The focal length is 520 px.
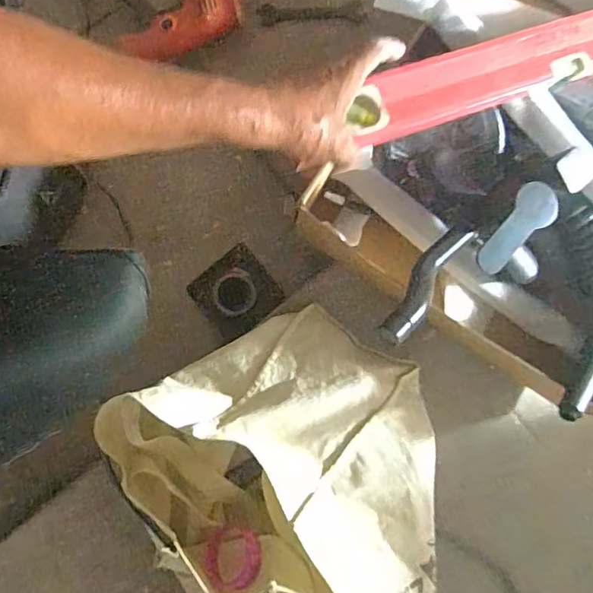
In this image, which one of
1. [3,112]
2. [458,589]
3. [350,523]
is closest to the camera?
[3,112]

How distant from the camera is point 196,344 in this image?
0.690m

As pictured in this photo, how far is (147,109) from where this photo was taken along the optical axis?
0.337 meters

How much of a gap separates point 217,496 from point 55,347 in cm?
23.4

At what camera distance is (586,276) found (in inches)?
23.85

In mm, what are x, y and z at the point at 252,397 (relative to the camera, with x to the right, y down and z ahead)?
(-51, 107, 572)

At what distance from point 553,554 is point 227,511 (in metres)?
0.370

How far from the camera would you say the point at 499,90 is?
518 millimetres

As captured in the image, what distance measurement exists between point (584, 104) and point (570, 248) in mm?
153

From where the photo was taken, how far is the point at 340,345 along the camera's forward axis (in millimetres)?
585

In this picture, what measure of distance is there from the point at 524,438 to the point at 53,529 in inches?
21.23

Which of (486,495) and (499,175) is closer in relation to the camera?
(499,175)

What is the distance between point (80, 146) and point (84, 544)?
0.450 metres

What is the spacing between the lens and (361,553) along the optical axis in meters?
0.520

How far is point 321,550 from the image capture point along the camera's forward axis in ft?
1.675

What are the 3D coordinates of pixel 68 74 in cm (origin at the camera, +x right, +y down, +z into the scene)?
(-14.2, -13.8, 29.7)

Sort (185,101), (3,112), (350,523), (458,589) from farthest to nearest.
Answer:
(458,589), (350,523), (185,101), (3,112)

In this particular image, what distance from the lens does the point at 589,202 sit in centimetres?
58.7

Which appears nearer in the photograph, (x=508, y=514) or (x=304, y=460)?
(x=304, y=460)

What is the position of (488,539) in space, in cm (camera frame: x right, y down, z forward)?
(20.8, 26.8, 64.3)

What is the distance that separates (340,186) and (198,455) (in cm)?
34.4

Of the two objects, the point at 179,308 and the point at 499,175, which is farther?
the point at 179,308

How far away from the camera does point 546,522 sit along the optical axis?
651 mm
